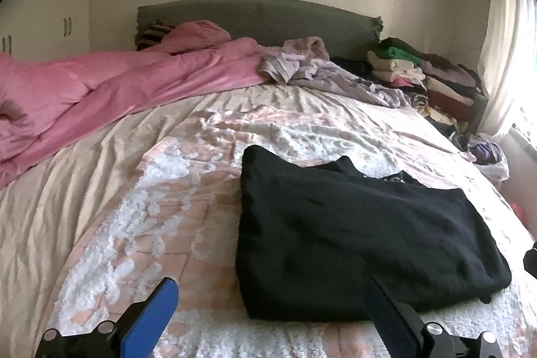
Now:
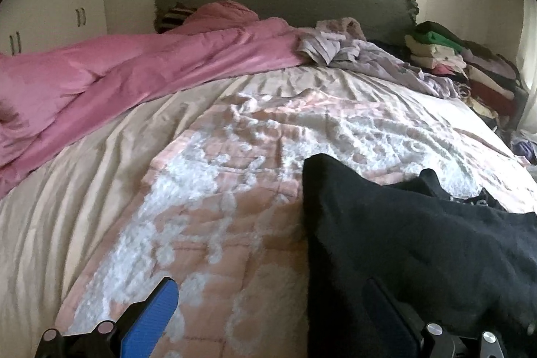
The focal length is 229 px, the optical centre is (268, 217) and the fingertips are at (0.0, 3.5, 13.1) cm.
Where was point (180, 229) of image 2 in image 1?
[164, 195]
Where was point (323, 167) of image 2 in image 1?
[254, 153]
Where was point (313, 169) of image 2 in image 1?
[248, 155]
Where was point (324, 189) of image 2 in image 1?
[253, 165]
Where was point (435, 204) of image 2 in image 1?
[342, 177]
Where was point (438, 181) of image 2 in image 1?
[352, 164]
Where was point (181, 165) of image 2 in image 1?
[164, 159]
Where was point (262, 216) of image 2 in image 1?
[216, 184]
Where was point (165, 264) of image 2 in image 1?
[153, 214]
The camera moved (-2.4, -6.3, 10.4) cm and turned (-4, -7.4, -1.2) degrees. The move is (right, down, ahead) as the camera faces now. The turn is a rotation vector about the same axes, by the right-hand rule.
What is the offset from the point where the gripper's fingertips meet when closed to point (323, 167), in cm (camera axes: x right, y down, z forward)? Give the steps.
In image 1: (254, 153)
Lens distortion: too large to triangulate
Depth ≈ 17.5 cm
Right of the camera ≈ 4.4 cm
Down from the camera ≈ -4.0 cm
Offset = (right, down, depth) − fingertips = (4.4, -4.0, 17.5) − (0.0, 3.5, 13.1) = (4.4, -7.5, 4.4) cm
Would the fingertips close on that exact spot? no
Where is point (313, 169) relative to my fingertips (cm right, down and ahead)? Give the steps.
In image 1: (248, 155)
Lens distortion: too large to triangulate
Depth ≈ 17.8 cm
Right of the camera = (x − centre x) × depth ÷ focal length = (313 − 268) × 17.8 ÷ 229 = 3.5 cm
Down from the camera = (y − centre y) × depth ÷ focal length = (169 − 217) × 17.8 ÷ 229 = -3.7 cm
Offset = (right, down, depth) − fingertips = (3.5, -3.7, 17.8) − (0.0, 3.5, 13.1) = (3.5, -7.2, 4.7) cm
Would the fingertips close on that exact spot? no
